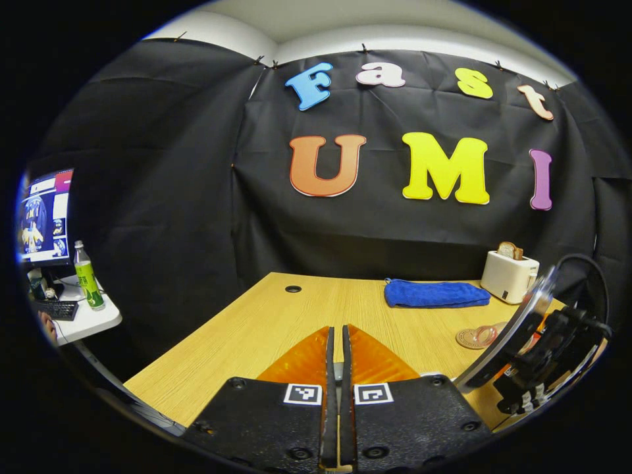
I need to know if the spot at pixel column 178, row 237 is closer than 1700 mm to the camera. (Y/N) -> Y.
If I'm looking through this camera, how far away is the spot at pixel column 207, row 155? No need to be exact. Answer in a sentence. -> The spot at pixel column 207, row 155 sits about 739 mm away.
What's the camera's distance to the spot at pixel column 257, row 197? No need to be exact. Tell me briefly. -> Roughly 854 mm.
Which is the closer of the two, the spot at pixel column 421, row 212 or the spot at pixel column 252, row 297? Answer in a sentence. -> The spot at pixel column 252, row 297 is the nearer one.
Given the spot at pixel column 316, row 224 and the spot at pixel column 467, row 284, return the one closer to the camera. Answer in a sentence. -> Pretty sure it's the spot at pixel column 467, row 284.
